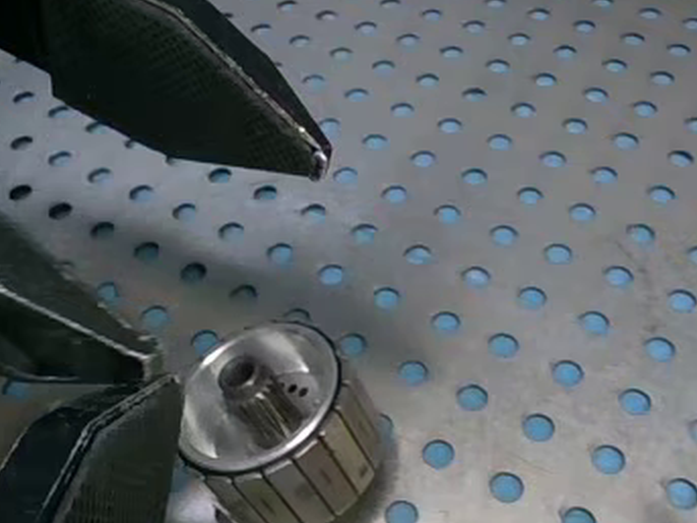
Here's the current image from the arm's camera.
**Question:** how wide is the metal roller at [281, 440], more than 2 inches? Return a boolean.
**Answer:** false

**Question:** From this vantage point, how far off is the metal roller at [281, 440]? I need it in inches. A rough figure will do. Digits only.
**Answer:** 5

